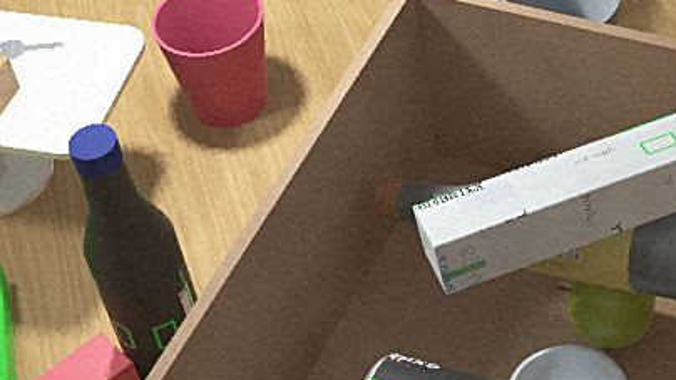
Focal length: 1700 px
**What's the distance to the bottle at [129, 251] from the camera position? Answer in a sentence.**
Its depth is about 107.7 cm.

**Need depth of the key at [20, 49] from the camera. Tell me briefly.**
About 127.1 cm from the camera.

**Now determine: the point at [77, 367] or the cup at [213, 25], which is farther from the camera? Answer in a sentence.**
The cup at [213, 25] is deeper.

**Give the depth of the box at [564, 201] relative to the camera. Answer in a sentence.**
It's roughly 103.5 cm from the lens.

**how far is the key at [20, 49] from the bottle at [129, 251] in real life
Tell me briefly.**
Estimated: 26.1 cm.

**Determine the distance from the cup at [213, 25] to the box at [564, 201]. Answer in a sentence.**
My estimate is 42.9 cm.

